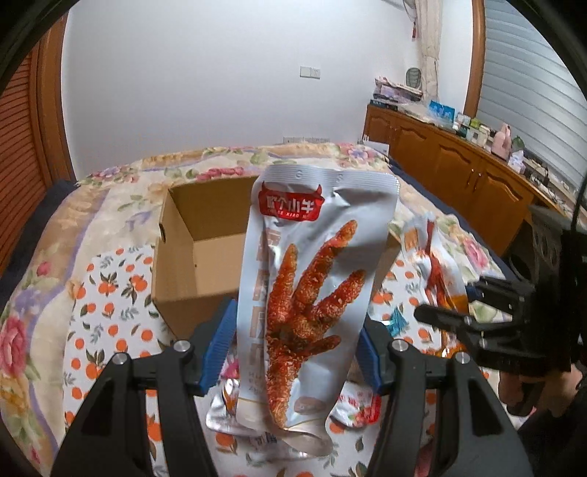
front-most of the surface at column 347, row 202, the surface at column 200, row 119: surface at column 347, row 202
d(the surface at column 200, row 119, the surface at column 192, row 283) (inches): 59
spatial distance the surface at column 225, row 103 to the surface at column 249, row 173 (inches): 40
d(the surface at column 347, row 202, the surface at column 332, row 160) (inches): 36
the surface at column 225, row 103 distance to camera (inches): 53
